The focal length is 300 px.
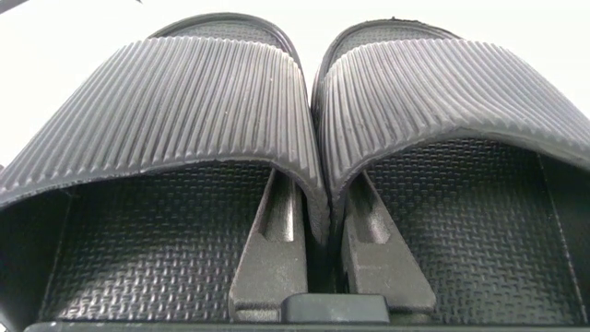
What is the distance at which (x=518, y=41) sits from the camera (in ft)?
1.168

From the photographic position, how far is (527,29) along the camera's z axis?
1.187 ft

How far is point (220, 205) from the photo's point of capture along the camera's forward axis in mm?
104

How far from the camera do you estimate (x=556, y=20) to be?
1.177 feet

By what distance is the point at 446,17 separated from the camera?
0.390 m

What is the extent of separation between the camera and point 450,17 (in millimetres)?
388

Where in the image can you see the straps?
(184, 101)
